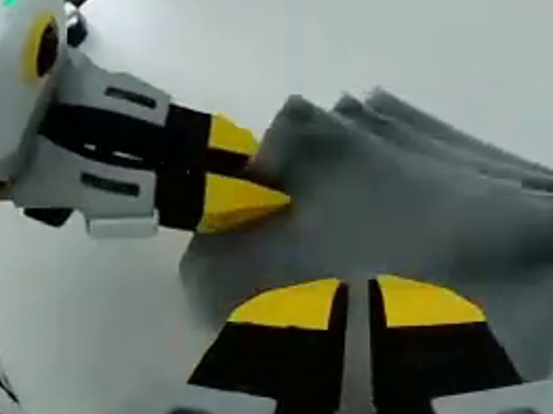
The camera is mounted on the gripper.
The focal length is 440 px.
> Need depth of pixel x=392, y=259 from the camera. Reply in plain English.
Around 20.6 cm.
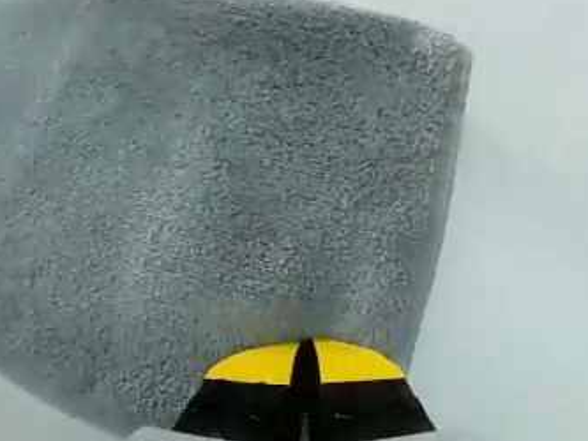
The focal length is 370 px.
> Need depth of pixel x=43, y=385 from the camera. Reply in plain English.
Around 10.9 cm.
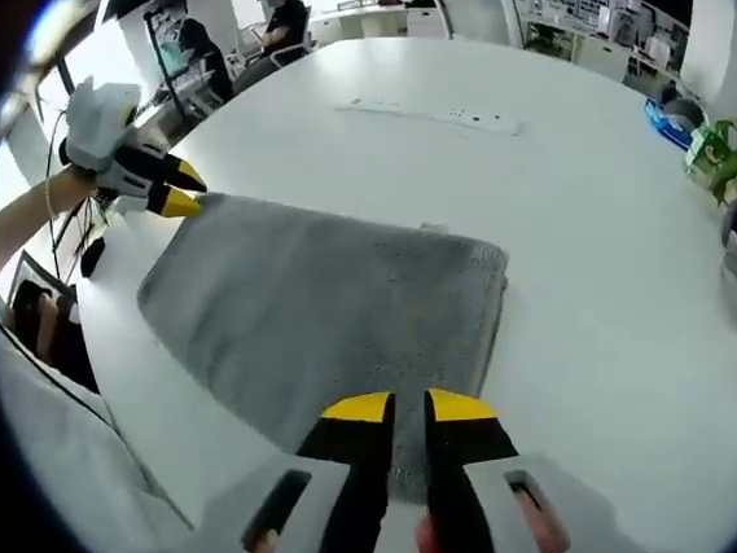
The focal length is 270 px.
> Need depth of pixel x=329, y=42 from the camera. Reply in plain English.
Around 219.4 cm.
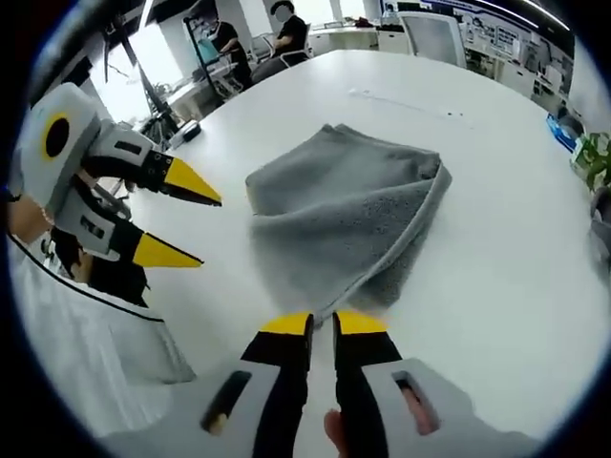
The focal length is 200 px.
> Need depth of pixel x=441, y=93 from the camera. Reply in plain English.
Around 35.9 cm.
